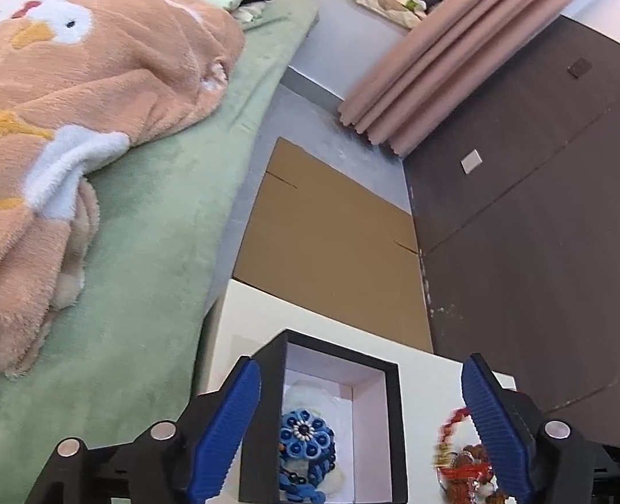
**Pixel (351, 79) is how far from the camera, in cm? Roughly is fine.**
about 158 cm

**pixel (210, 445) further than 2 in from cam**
yep

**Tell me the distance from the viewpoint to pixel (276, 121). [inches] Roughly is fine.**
about 55 in

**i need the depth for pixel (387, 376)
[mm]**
about 273 mm

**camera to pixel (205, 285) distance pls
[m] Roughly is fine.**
about 0.30 m

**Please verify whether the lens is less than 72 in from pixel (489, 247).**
yep

